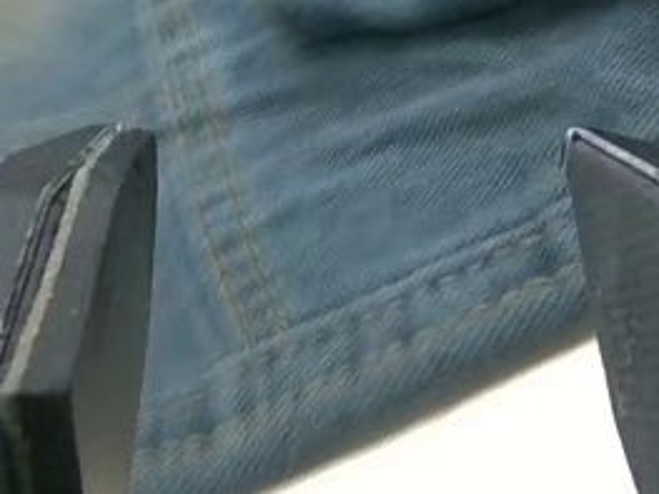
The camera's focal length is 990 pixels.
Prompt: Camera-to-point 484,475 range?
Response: 14.4 centimetres

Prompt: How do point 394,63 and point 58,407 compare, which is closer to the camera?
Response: Point 58,407

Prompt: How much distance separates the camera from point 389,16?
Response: 16.4 centimetres

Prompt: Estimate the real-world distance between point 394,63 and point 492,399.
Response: 5.8 centimetres

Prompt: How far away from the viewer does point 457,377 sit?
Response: 14.9 centimetres

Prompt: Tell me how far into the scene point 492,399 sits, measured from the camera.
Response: 14.9 centimetres

